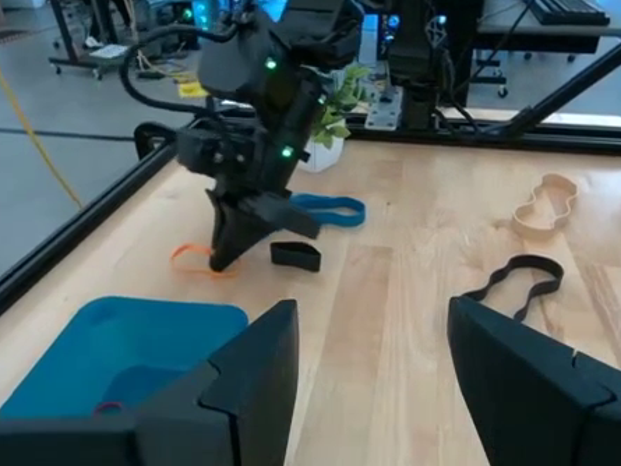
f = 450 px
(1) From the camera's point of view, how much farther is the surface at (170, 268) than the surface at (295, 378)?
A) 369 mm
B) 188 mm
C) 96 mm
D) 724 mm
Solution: A
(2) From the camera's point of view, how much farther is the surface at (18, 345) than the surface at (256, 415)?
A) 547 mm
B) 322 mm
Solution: B
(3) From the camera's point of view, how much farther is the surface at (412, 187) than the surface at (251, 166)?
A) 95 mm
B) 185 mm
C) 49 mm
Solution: B
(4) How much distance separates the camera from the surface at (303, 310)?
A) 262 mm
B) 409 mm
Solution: B
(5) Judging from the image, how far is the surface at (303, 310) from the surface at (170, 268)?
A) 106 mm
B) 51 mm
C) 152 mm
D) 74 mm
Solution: C
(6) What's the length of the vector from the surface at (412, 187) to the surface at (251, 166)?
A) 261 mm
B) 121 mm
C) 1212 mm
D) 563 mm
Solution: A
